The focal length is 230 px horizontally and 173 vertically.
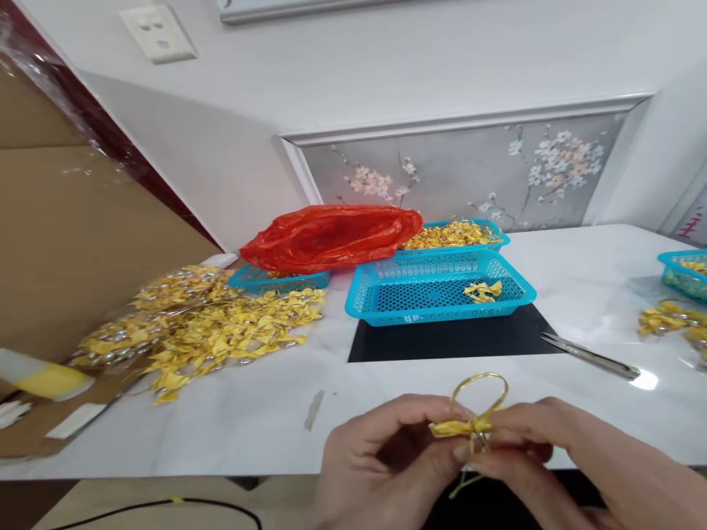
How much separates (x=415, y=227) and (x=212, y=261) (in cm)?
58.8

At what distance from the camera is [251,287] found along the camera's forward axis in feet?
1.882

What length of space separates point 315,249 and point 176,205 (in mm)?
397

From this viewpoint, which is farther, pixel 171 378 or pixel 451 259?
pixel 451 259

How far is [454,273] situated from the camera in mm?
462

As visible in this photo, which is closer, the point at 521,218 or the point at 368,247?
the point at 368,247

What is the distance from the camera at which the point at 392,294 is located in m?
0.450

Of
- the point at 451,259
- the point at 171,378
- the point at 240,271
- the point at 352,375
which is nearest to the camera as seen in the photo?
the point at 352,375

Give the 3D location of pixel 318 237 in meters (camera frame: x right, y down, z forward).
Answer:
(-0.094, -0.105, 0.711)

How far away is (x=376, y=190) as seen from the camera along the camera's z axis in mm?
604

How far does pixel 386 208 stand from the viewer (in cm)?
49.5

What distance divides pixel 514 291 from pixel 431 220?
1.264 ft

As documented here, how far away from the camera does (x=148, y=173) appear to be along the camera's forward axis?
26.60 inches

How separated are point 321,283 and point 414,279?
197 mm

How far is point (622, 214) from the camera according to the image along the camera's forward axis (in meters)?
0.507

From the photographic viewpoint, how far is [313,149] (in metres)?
0.573

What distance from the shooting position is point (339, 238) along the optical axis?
2.219 feet

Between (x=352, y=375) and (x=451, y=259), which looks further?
(x=451, y=259)

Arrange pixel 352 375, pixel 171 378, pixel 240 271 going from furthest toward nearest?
1. pixel 240 271
2. pixel 171 378
3. pixel 352 375

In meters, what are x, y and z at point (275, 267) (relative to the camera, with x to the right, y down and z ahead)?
(-0.157, 0.007, 0.538)

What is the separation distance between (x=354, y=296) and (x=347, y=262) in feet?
0.363

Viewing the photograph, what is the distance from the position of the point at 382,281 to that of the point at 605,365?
1.241ft

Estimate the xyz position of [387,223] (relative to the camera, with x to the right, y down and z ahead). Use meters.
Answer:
(0.080, -0.125, 0.533)
